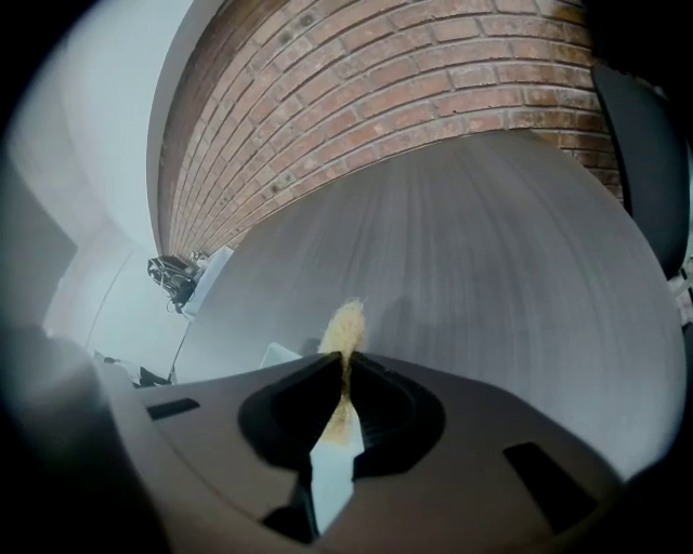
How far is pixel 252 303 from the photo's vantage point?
0.327 meters

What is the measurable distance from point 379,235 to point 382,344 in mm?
157

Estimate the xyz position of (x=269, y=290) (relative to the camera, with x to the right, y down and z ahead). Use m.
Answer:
(-0.156, 0.036, 0.319)

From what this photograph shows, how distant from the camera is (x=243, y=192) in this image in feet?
2.113

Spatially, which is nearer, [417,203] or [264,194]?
[417,203]

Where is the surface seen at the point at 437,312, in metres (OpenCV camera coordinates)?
(0.087, 0.036, 0.138)

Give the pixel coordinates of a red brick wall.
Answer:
(412, 77)

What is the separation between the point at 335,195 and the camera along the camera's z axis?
42.7cm

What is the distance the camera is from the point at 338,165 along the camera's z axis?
464 millimetres

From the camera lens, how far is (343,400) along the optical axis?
104mm

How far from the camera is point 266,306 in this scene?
29.1 cm

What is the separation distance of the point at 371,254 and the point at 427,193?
0.146 meters

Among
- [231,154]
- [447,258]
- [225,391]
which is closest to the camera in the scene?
[225,391]

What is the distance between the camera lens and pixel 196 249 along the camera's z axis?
1.407 metres

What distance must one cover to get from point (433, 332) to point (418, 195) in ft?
0.727

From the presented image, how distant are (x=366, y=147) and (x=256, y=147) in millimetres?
392

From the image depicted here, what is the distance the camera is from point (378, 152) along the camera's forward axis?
398mm

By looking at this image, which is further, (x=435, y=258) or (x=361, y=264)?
(x=361, y=264)
